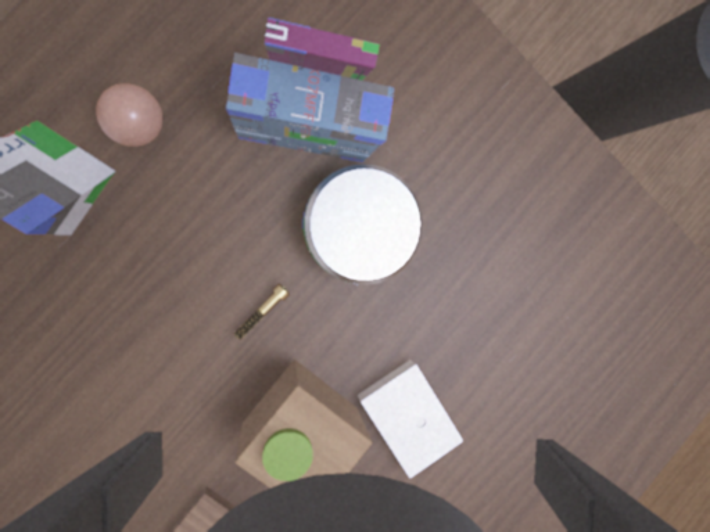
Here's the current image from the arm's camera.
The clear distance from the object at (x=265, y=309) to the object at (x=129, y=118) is 13.1 cm.
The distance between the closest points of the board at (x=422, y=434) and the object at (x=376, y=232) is 7.2 cm.
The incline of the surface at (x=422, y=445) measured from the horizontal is 0°.
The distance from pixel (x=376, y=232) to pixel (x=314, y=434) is 14.1 cm.
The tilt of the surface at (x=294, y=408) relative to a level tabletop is 0°.
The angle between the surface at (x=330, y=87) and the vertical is 90°.
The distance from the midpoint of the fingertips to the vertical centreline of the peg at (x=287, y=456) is 7.3 cm.
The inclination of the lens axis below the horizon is 80°.
